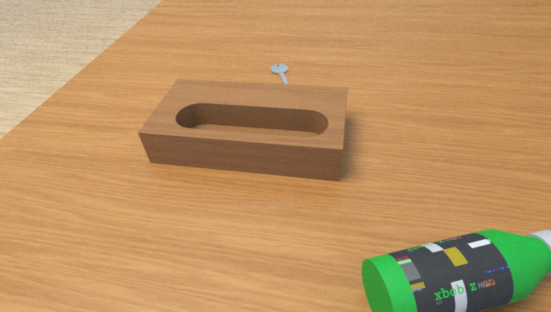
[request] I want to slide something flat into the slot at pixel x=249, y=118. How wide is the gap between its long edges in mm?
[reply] 45
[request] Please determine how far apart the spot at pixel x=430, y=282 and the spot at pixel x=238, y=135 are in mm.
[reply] 210
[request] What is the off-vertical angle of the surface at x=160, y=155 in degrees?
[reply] 0
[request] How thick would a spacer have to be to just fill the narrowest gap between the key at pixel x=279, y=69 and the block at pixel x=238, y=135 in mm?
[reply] 64
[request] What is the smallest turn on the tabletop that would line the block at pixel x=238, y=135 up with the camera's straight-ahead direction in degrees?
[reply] 76
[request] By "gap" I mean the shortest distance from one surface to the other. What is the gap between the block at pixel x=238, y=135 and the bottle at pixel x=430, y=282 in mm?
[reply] 103
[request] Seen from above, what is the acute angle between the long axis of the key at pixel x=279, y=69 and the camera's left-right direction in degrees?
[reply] 88
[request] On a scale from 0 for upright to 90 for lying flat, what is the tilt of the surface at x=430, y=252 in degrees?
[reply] 67
